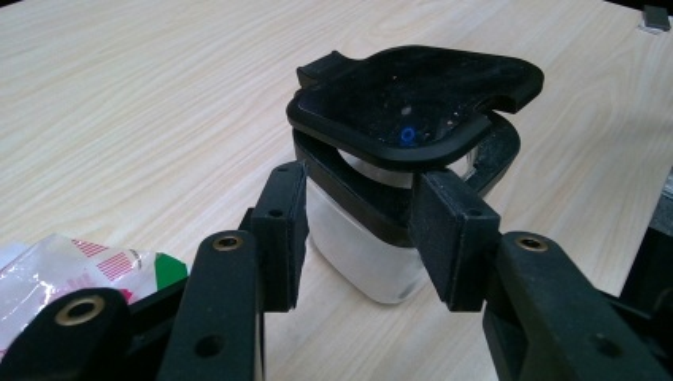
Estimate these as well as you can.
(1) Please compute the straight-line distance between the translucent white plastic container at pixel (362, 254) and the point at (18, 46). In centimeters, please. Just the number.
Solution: 39
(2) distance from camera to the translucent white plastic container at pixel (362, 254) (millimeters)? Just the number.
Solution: 152
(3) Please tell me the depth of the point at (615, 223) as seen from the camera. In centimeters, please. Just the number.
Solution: 21
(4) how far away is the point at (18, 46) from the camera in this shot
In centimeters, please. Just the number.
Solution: 33
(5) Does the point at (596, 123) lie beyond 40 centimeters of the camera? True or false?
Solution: False
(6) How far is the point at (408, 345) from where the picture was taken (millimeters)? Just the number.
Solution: 167
